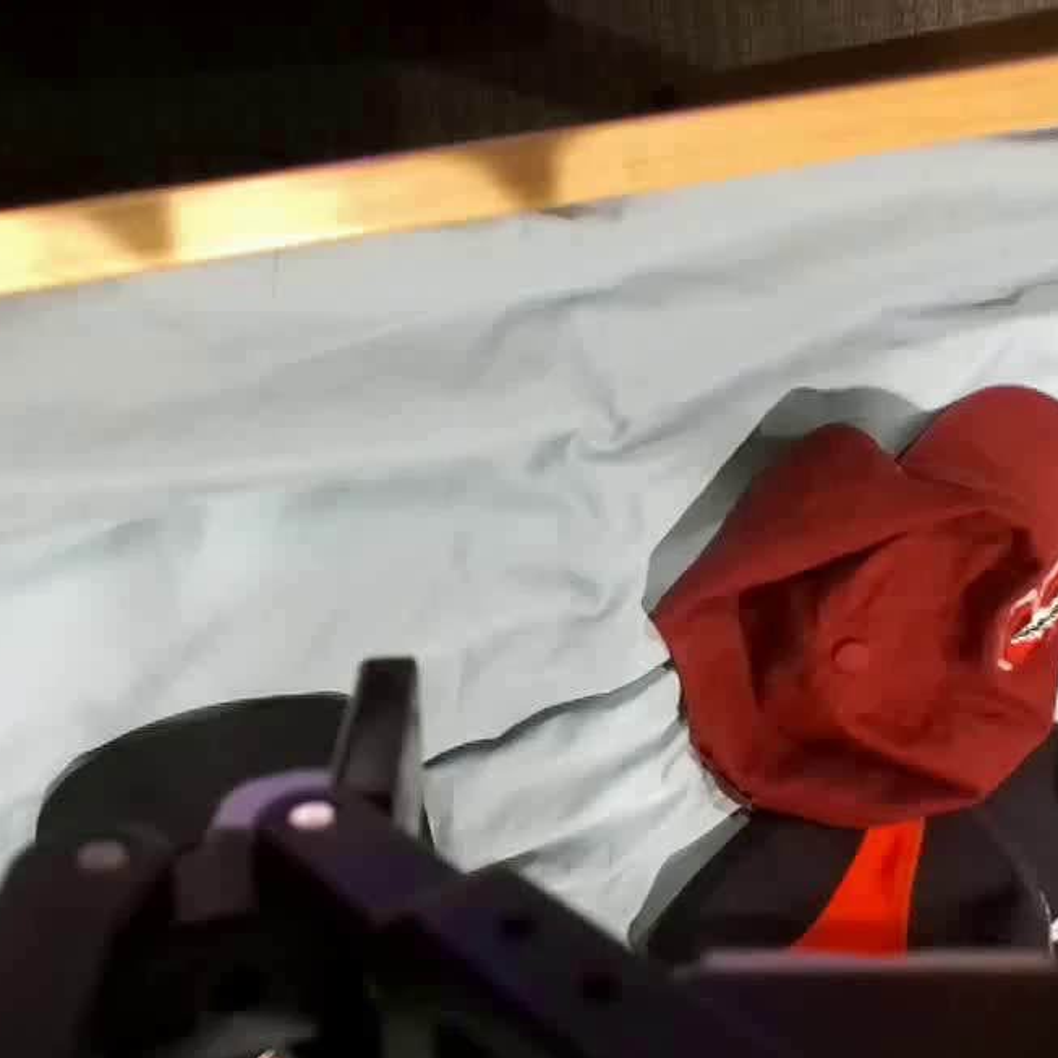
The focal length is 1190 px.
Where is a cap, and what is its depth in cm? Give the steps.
Location: (861, 621)
Opposite edges: (855, 429), (944, 810)
Span in the image = sqrt((944 - 855)**2 + (810 - 429)**2) = 391 px
Real span ~ 17.2 cm
Distance from the camera = focal length * real span / span in the image = 1190 * 17.2 / 391 = 52.3 cm
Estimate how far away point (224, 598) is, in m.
0.48
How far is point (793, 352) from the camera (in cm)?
51.2
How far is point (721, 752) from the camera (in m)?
0.55
